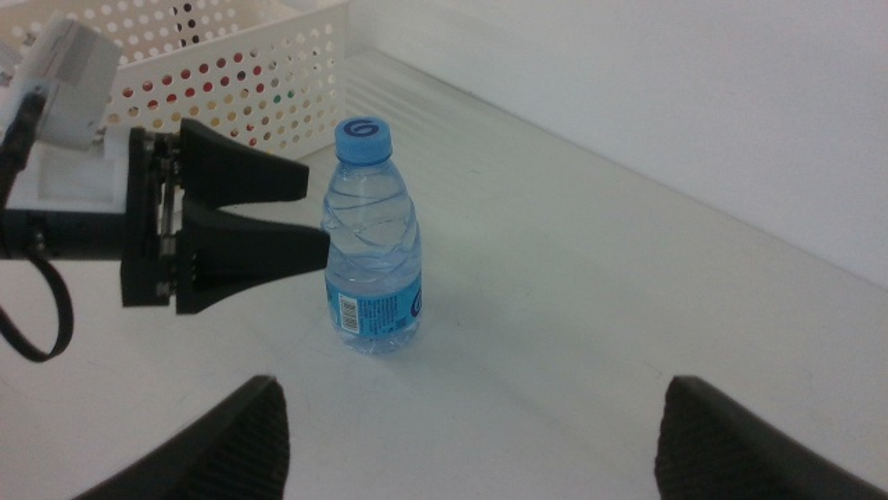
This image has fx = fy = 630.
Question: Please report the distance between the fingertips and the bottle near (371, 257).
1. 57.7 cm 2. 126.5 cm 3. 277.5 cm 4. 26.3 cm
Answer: 4. 26.3 cm

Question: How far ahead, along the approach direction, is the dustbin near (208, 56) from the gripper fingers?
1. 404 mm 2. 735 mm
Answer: 1. 404 mm

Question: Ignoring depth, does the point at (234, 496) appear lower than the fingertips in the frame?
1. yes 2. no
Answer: 1. yes

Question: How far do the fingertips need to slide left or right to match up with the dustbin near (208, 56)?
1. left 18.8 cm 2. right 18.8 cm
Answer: 1. left 18.8 cm

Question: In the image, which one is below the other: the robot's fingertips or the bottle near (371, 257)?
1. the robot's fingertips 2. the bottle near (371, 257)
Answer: 1. the robot's fingertips

